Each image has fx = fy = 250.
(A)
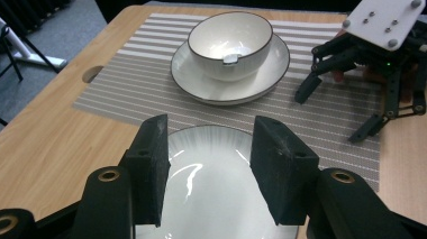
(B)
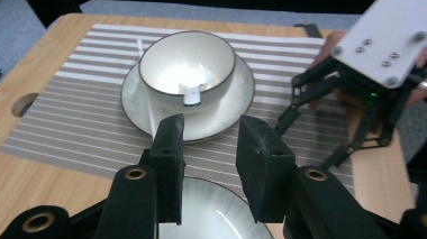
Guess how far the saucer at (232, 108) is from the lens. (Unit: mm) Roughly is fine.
Seen from the camera, the saucer at (232, 108) lies at a depth of 324 mm.
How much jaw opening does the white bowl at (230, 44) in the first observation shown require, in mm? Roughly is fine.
A grasp on the white bowl at (230, 44) in the first observation shown requires a jaw opening of about 116 mm.
